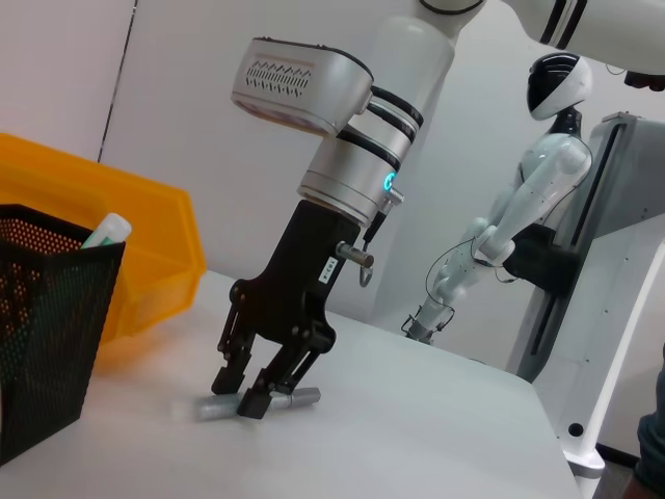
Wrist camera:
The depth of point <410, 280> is 2.50 metres.
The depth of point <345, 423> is 0.47 metres.
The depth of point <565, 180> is 1.76 metres.
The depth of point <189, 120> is 0.81 metres.
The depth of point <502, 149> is 2.40 metres.
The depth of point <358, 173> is 0.41 metres.
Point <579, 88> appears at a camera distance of 1.91 metres.
